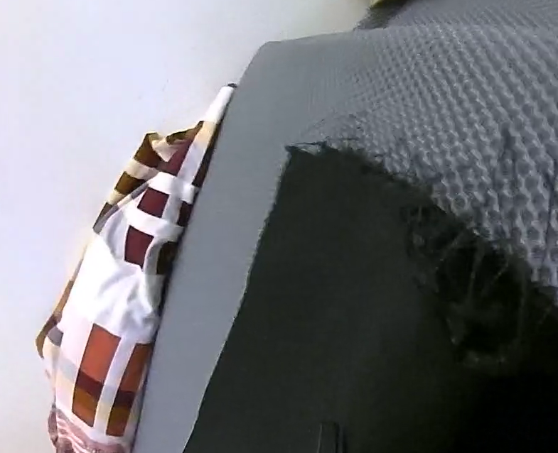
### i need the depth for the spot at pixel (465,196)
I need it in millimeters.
I'd estimate 123 millimeters.

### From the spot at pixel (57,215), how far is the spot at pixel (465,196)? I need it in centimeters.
69.4 centimeters or so.

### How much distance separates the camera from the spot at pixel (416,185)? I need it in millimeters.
Close to 146 millimeters.

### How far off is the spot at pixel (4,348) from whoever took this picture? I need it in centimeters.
Roughly 71.6 centimeters.

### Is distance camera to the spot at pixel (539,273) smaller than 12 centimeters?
yes

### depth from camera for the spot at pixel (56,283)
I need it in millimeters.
The camera is 708 millimeters from the spot at pixel (56,283).

